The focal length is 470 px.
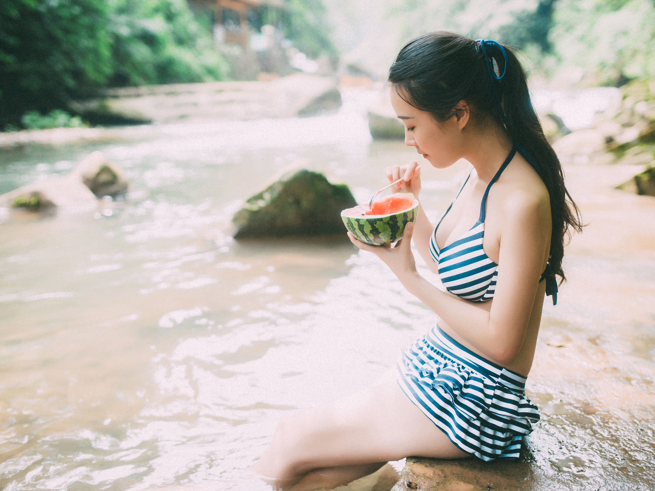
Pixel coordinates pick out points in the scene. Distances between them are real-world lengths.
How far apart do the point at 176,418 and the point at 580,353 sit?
234 cm

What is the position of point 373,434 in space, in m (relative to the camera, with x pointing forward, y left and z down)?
(1.74, -0.17, 0.71)

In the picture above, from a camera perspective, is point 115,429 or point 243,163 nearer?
point 115,429

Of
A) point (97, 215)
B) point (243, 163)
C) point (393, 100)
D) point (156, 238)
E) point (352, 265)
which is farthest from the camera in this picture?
point (243, 163)

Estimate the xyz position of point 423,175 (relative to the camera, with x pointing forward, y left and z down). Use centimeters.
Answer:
(868, -180, -130)

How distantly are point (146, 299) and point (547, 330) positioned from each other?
10.4ft

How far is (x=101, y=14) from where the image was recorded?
20.0 m

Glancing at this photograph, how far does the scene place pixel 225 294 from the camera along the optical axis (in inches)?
163

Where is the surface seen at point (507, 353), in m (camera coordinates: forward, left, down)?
(1.59, -0.62, 0.37)

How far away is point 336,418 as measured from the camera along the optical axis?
5.87ft

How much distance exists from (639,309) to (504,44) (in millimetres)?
2399

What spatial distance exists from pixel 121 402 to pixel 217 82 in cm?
2358

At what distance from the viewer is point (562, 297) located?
11.4ft

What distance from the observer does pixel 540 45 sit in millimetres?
29091

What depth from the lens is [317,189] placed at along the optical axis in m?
5.29

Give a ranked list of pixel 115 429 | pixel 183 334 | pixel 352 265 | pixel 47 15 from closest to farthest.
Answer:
pixel 115 429 → pixel 183 334 → pixel 352 265 → pixel 47 15

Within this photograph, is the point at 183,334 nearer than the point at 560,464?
No

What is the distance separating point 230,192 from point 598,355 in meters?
6.55

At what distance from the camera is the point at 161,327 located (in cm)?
361

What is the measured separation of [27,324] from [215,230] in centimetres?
231

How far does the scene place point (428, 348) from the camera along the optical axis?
1.87 m

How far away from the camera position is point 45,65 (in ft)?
61.3

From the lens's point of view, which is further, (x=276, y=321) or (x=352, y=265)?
(x=352, y=265)
